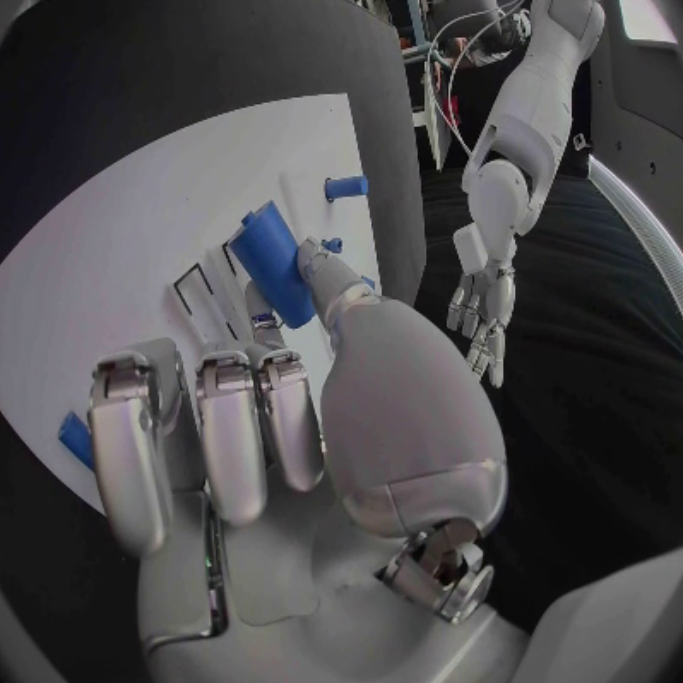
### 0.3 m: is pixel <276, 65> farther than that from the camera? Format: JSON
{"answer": false}

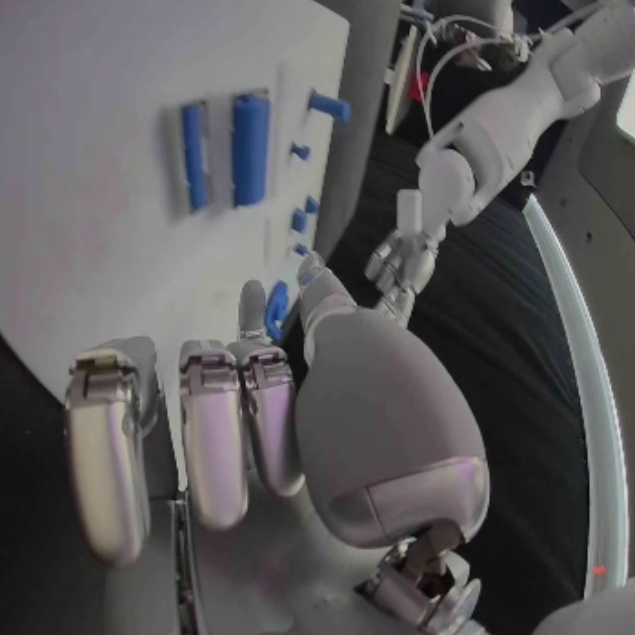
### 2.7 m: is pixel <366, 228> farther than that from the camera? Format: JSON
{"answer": false}

